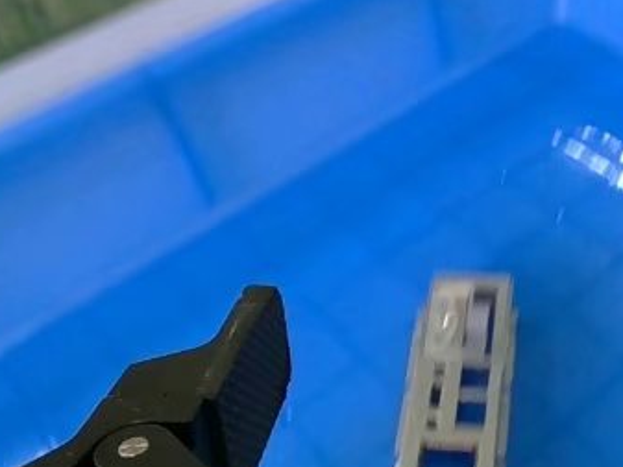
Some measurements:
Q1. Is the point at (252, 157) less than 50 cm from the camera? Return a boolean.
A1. true

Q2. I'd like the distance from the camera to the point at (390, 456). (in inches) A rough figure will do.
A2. 10 in from the camera.

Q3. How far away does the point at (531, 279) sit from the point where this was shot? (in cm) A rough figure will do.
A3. Depth: 27 cm.

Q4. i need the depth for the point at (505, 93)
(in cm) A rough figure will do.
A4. Close to 34 cm.

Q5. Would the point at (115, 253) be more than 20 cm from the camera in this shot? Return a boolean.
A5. true

